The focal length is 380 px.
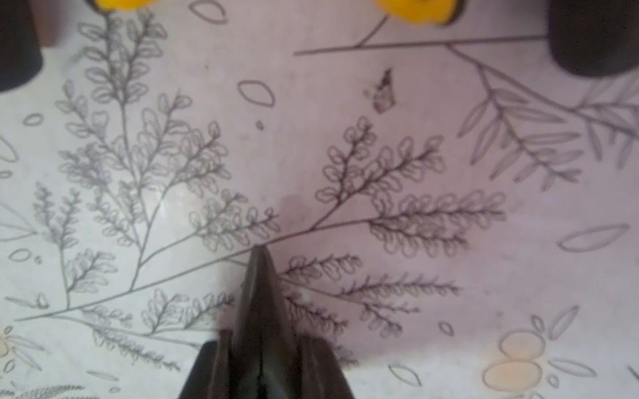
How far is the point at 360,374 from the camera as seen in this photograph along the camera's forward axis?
4.17 inches

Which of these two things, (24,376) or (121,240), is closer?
(121,240)

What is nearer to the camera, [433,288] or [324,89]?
[324,89]

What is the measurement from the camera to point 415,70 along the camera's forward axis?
65mm

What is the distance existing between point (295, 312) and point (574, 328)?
60 millimetres

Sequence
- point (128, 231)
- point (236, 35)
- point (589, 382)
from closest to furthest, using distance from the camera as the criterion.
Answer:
point (236, 35)
point (128, 231)
point (589, 382)

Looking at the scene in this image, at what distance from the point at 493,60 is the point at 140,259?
8.1cm

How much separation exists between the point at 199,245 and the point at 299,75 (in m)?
0.043

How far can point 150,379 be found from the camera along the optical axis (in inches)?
4.34

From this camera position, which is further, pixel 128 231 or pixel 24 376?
pixel 24 376

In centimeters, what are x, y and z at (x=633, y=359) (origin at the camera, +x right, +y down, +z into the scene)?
(6.7, 3.1, 10.0)

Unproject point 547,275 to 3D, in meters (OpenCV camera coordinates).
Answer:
(0.045, 0.013, 0.088)

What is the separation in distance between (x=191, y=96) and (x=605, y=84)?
0.069 meters

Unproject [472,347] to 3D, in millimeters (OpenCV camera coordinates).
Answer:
(34, 31, 100)

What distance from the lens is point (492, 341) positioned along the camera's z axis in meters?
0.098

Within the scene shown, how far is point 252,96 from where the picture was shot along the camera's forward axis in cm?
6.7

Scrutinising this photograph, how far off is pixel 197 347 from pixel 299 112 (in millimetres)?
68

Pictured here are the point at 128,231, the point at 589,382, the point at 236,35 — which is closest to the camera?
the point at 236,35

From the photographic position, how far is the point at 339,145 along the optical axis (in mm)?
72

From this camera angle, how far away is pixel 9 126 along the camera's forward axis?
70 millimetres

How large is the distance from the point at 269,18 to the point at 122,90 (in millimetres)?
31

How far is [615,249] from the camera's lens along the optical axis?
0.085 meters

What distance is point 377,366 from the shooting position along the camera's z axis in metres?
0.104
